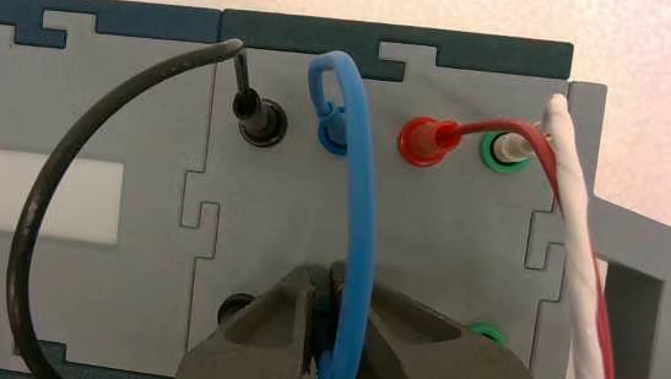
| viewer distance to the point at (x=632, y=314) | 16 centimetres |
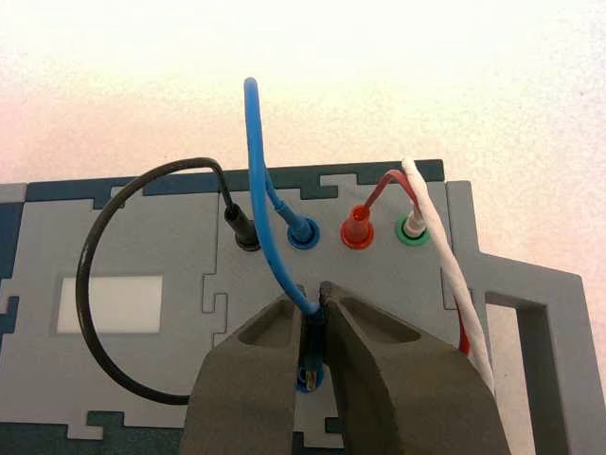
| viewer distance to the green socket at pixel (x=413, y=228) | 16 centimetres |
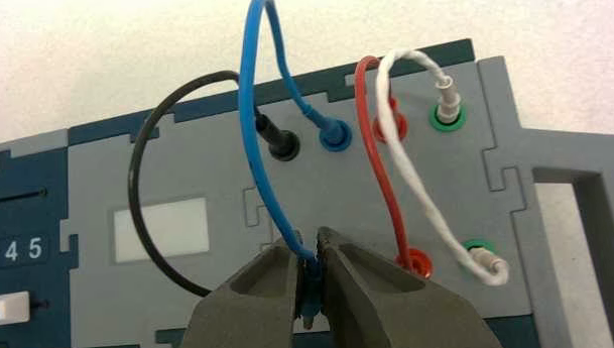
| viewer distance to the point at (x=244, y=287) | 9 centimetres |
